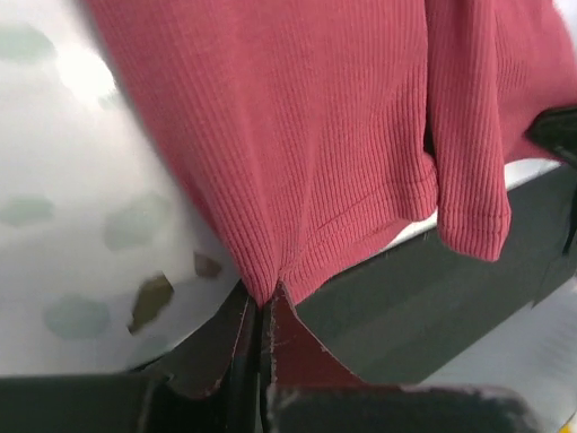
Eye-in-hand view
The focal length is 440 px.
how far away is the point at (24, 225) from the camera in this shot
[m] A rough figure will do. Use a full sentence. The point at (24, 225) lies at roughly 0.10 meters from the camera.
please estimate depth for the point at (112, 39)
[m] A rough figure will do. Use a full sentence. The camera's distance to the point at (112, 39) comes out to 0.09 meters.
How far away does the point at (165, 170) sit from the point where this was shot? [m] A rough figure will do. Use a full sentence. From the viewpoint of this photo, the point at (165, 170) is 0.11 meters away.
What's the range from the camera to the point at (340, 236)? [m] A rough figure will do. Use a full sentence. The z-distance from the camera to the point at (340, 236) is 0.15 meters.
